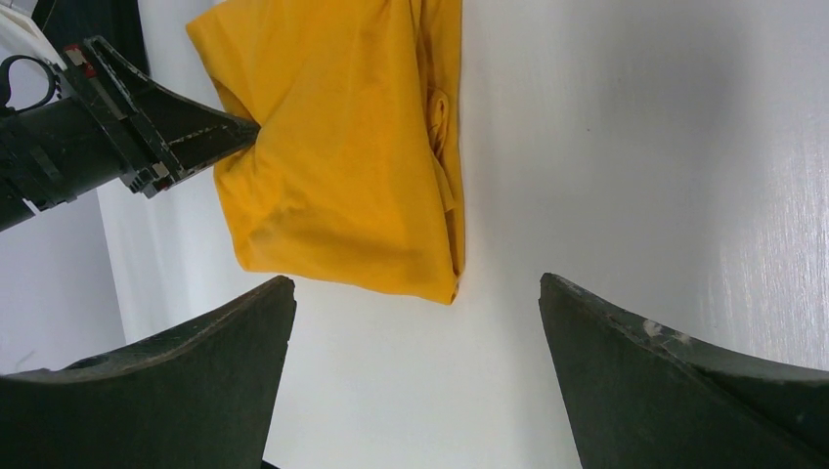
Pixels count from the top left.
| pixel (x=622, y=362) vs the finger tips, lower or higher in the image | lower |
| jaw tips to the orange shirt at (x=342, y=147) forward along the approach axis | 0.14 m |
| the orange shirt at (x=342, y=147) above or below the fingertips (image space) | above |
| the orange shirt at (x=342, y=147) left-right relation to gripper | left |
